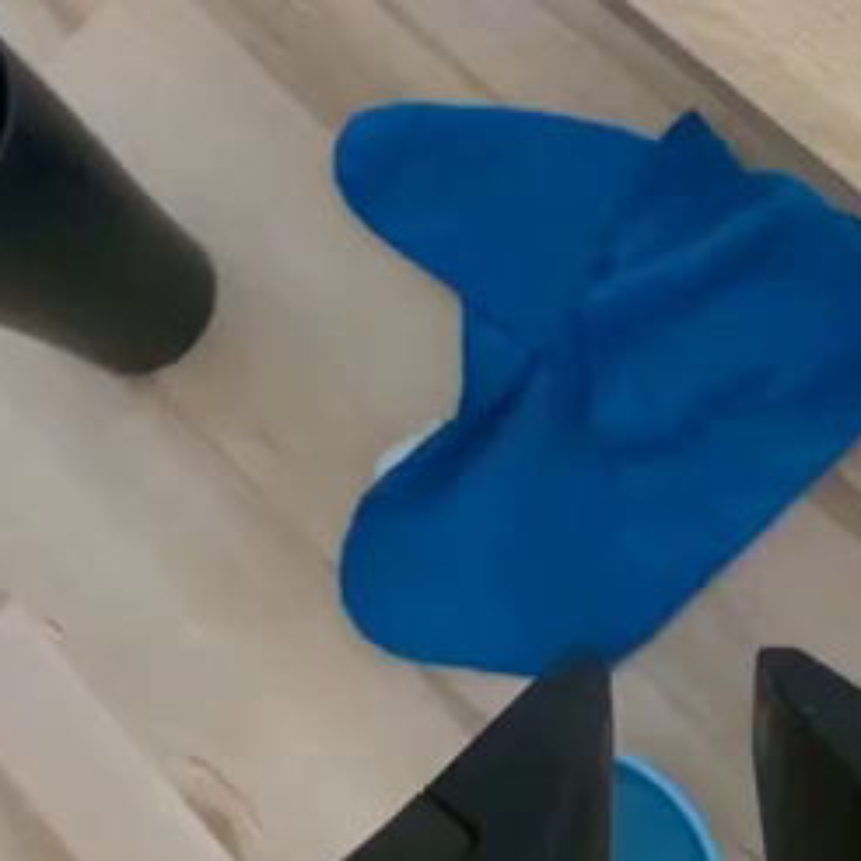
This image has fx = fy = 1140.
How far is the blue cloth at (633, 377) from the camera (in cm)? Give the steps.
Physical size ≈ 17.6 cm
Edges: (633, 134), (633, 645)
Size in the image = 645 - 134 = 511 px
Distance = focal length × physical size / size in the image = 1140 × 17.6 / 511 = 39.3 cm
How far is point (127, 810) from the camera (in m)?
0.383
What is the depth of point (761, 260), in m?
0.362
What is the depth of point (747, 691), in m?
0.365
